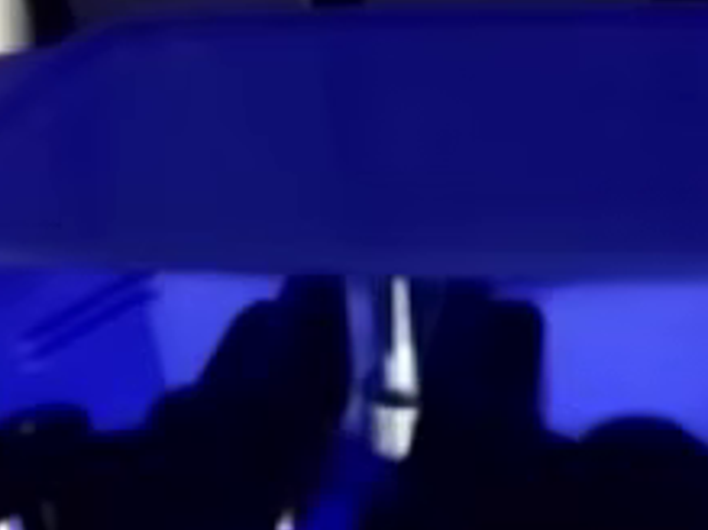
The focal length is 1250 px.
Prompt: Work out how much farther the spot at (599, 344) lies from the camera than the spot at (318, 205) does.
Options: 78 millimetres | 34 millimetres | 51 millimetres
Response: 78 millimetres

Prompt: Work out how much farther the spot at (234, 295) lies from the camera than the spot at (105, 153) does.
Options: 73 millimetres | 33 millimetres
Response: 73 millimetres

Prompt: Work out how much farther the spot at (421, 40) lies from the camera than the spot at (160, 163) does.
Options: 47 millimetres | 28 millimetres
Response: 28 millimetres

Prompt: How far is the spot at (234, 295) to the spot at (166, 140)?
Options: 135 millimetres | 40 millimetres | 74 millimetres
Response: 74 millimetres

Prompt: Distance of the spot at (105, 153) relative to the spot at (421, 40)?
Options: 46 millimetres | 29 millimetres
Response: 46 millimetres

